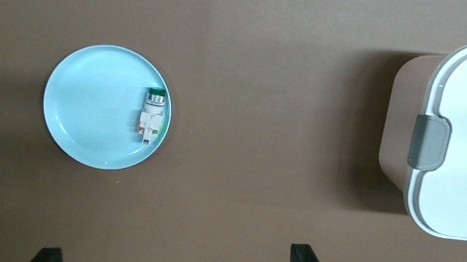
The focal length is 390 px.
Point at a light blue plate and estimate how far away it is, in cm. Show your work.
Pixel: (96, 89)
Edges: (44, 107), (170, 107)
Size in the image = 170 - 44 = 126 px
Actual size ~ 18.5 cm
Depth = focal length * actual size / size in the image = 390 * 18.5 / 126 = 57.3 cm
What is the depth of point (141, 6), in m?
0.547
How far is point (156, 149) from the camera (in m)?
0.569
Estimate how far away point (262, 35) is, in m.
0.559
